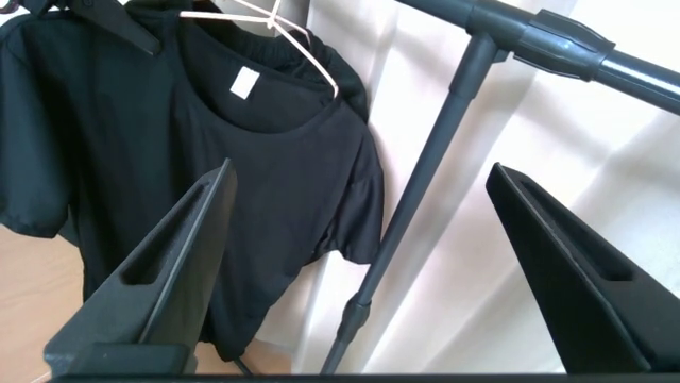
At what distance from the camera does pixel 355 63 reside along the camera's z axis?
1.654 ft

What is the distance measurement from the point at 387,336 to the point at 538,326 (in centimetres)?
29.4

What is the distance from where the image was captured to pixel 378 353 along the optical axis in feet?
2.429

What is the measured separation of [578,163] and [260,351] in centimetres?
109.7

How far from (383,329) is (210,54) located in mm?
572

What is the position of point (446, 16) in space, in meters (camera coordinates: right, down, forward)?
(0.079, -0.128, 0.246)

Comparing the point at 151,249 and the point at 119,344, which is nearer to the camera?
the point at 119,344

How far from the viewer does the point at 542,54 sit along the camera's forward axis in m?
0.214

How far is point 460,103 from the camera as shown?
0.865ft

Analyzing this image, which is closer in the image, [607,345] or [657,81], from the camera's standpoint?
[607,345]

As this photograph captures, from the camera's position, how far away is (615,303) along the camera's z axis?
0.082 m

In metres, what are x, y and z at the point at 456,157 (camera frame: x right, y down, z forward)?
(0.159, -0.047, 0.458)

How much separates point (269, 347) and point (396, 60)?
41.46 inches

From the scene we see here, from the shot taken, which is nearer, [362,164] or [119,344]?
[119,344]

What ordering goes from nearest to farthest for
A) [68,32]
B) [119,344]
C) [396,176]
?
[119,344] < [68,32] < [396,176]

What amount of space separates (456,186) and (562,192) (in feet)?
0.414

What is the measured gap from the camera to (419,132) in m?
0.494

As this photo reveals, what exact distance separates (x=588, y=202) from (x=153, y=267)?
0.468m

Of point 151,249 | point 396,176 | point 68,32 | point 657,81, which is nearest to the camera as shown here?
point 151,249

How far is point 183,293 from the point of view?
9.4 centimetres

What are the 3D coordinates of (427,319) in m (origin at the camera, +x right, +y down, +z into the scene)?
(0.172, 0.243, 0.653)

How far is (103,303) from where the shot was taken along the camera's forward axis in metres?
0.079

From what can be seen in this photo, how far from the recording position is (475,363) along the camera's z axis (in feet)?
1.988
